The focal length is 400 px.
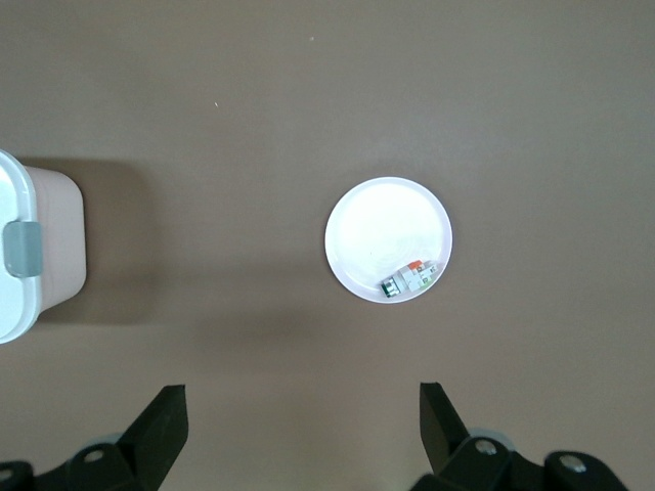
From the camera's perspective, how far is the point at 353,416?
62.4 cm

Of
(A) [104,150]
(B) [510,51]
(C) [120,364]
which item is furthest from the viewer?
(C) [120,364]

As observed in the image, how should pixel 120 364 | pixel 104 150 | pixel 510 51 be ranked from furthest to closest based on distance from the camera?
pixel 120 364
pixel 104 150
pixel 510 51

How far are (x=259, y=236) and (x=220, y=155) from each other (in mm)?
133

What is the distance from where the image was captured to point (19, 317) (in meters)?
0.466

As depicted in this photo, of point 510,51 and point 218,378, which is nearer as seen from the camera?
point 510,51

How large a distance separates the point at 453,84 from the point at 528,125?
122mm

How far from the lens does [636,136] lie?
559mm

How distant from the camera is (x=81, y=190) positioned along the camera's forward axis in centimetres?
60.0

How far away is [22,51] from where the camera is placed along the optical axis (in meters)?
0.579

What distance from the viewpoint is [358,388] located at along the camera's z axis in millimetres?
619

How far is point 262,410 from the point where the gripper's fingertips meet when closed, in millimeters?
516

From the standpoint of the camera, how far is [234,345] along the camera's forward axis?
0.619 metres

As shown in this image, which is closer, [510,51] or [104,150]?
[510,51]

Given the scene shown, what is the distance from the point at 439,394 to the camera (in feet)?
0.444

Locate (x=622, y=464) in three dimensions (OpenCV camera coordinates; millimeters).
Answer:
(460, 342, 617)

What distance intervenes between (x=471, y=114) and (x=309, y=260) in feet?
1.038

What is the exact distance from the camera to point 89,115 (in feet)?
1.923

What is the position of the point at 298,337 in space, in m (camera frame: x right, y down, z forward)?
(-0.048, 0.139, 0.613)

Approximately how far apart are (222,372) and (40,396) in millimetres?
307

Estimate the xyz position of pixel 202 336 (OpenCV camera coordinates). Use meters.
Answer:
(-0.200, 0.139, 0.619)

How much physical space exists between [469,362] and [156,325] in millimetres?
491

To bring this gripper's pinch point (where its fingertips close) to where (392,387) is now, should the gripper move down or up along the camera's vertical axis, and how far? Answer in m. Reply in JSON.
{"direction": "down", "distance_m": 0.159}

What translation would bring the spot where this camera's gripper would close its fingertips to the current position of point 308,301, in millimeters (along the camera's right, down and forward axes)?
(-21, 23, 443)

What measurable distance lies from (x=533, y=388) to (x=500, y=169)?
34.0cm

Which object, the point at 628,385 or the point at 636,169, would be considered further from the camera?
the point at 628,385

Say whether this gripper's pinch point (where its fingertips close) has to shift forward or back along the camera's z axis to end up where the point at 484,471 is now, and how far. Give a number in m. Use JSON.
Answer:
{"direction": "back", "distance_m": 0.069}
